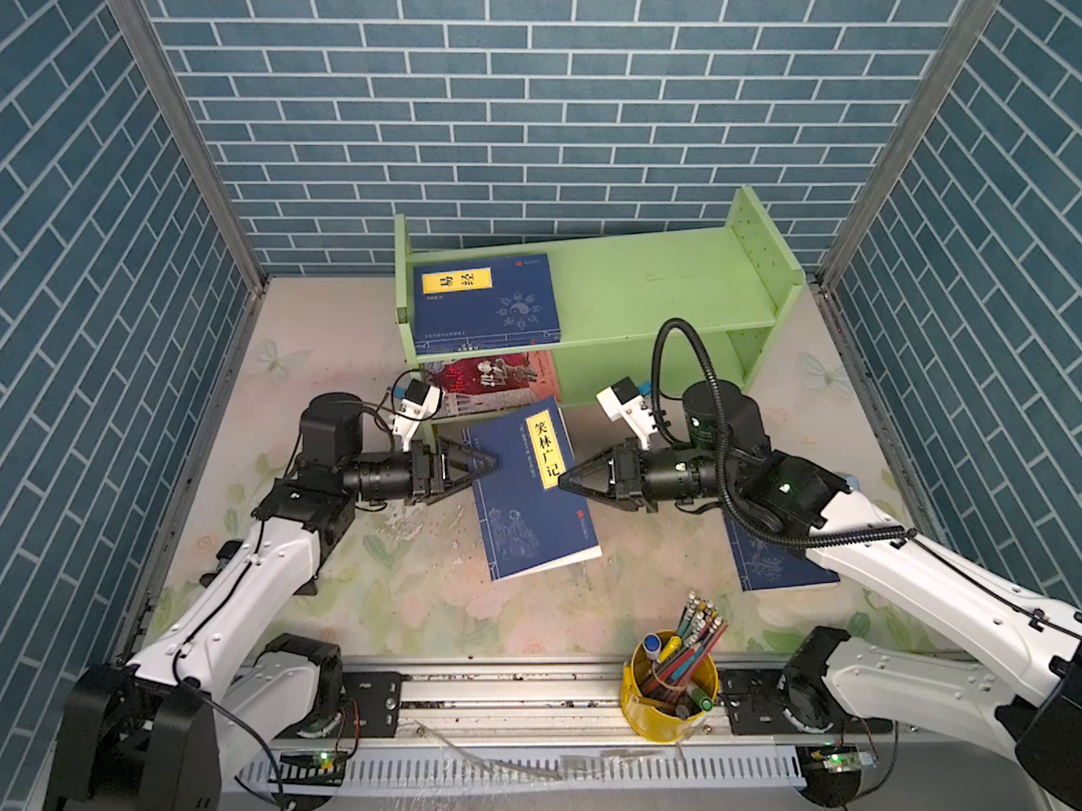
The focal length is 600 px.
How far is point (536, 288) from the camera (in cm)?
81.0
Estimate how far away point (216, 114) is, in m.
1.01
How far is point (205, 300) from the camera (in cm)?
110.3
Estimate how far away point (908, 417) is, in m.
1.03
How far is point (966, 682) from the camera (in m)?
0.52
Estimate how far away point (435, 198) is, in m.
1.14
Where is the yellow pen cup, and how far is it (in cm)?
(669, 681), 69.0 cm
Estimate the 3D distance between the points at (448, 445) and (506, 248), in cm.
33.7
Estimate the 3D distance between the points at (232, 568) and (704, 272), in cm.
68.8
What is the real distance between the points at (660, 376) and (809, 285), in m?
0.74
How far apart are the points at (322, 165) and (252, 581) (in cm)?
77.7
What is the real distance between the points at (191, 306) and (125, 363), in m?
0.21
